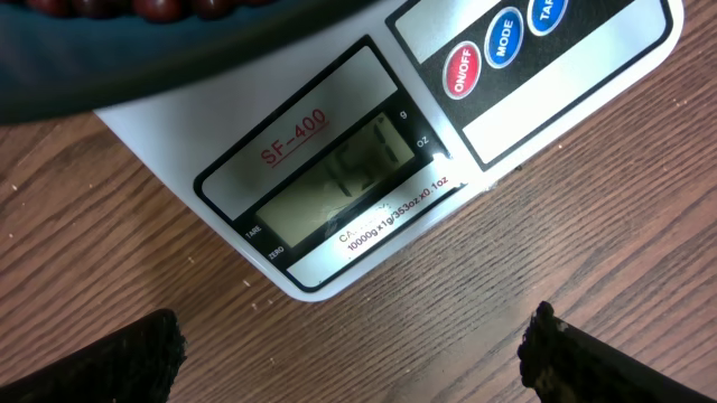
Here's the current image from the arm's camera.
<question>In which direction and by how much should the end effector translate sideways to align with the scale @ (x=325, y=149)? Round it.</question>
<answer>left: 1 cm</answer>
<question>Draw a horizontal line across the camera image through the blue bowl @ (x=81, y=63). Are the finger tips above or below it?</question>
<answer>below</answer>
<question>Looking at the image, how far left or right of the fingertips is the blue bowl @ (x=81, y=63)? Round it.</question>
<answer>left: 7 cm</answer>
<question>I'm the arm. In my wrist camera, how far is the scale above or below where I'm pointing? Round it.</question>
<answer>up: 4 cm</answer>
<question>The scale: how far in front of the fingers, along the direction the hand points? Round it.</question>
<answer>3 cm</answer>
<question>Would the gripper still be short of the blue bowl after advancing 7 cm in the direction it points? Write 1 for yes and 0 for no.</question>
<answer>0</answer>
